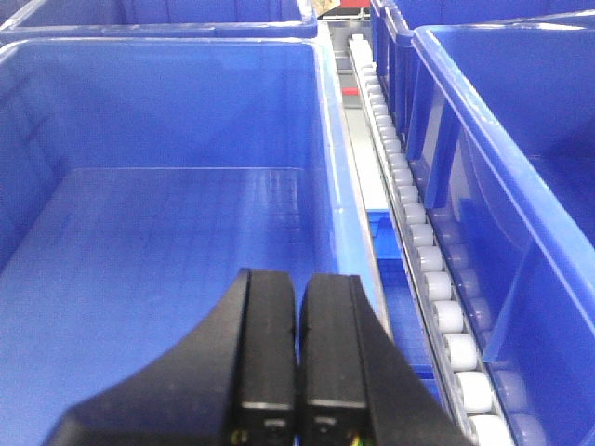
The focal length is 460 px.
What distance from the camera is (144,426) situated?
0.06 metres

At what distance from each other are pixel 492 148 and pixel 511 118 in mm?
306

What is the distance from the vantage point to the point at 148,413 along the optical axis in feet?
0.21

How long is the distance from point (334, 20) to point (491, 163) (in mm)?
751

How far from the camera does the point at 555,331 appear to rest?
0.868 ft

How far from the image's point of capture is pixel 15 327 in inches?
15.16

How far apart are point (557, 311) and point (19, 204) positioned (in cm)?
47.0

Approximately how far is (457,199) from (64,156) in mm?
433

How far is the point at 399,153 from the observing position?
622 millimetres

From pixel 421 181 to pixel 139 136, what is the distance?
1.104ft

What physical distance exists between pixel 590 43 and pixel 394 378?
0.57m

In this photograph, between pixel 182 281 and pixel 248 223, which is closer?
pixel 182 281

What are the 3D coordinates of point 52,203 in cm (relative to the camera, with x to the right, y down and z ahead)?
(-25.7, 0.2, 51.0)

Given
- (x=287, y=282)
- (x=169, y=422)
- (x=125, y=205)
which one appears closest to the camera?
(x=169, y=422)

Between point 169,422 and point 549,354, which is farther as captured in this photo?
point 549,354

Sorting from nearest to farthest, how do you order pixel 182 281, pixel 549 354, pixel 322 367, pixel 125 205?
1. pixel 322 367
2. pixel 549 354
3. pixel 182 281
4. pixel 125 205

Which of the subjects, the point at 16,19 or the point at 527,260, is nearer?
the point at 527,260

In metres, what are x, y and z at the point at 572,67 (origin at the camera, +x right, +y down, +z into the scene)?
(0.325, -0.153, 0.525)

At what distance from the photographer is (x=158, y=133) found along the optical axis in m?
0.53

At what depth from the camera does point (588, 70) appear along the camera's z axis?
20.74 inches

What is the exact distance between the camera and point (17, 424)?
0.32 meters

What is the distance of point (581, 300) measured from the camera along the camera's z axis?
220 mm

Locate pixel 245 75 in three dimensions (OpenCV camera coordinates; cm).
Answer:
(-4.3, -13.5, 48.9)
